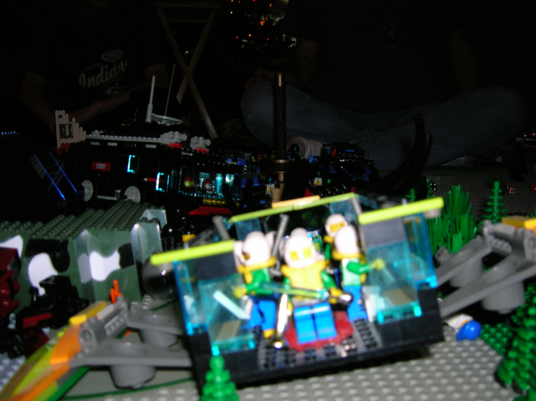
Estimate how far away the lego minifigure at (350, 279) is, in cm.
26.0
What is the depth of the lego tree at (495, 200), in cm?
69.6
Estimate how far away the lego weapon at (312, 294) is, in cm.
22.1
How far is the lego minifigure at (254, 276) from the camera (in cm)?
26.2
